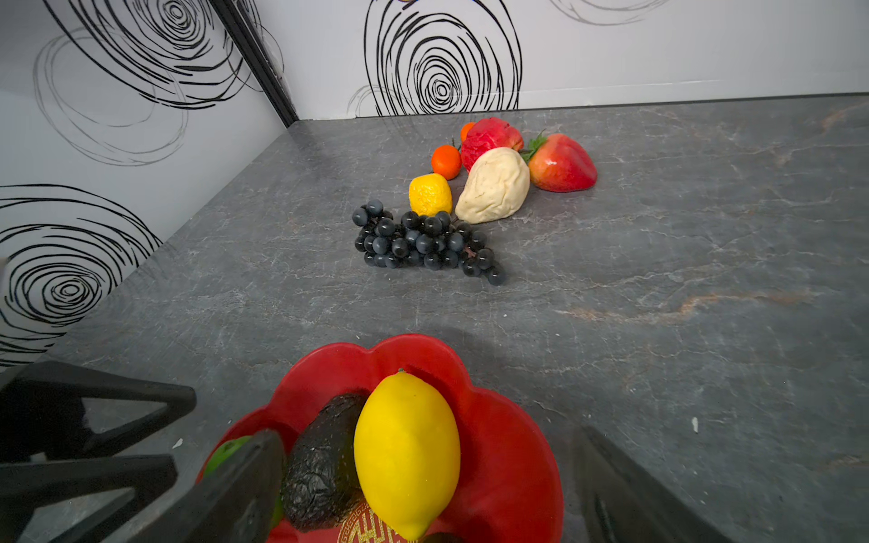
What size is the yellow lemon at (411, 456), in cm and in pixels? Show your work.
Actual size ≈ 7.2 cm
Edge pixels: (360, 417), (454, 490)
Apparent size = sqrt((454 - 360)^2 + (490 - 417)^2) = 119 px
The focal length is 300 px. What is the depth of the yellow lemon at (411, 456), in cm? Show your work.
Depth = focal length * actual size / apparent size = 300 * 7.2 / 119 = 18.2 cm
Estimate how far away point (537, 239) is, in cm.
32.8
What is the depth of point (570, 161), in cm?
32.9
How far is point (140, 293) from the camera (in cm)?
48.2
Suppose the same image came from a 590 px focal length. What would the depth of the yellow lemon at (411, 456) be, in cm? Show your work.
Depth = focal length * actual size / apparent size = 590 * 7.2 / 119 = 35.7 cm
